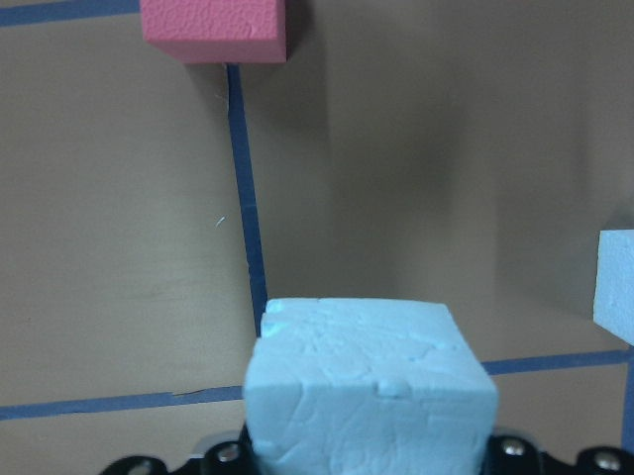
(1) depth from camera for point (59,411)
[cm] Round it.
Solution: About 30 cm
(2) Estimate the depth separation of point (275,55) relative to point (255,412). [cm] Round it.
Solution: About 13 cm
(3) At what distance from the camera does point (538,222) appear? [cm] Round it.
Solution: About 28 cm
(4) Quick sanity check: point (475,90) more than 44 cm out from the camera? Write 1 for yes and 0 for no.
Solution: 0
(5) How far back from the lens is point (4,447)? [cm] Round it.
Solution: About 31 cm
(6) How much distance lies between point (55,306) and point (538,222), point to point? [cm] Round it.
Solution: About 30 cm
(7) How far away from the viewer does point (55,306) sit? [cm] Round it.
Solution: About 29 cm
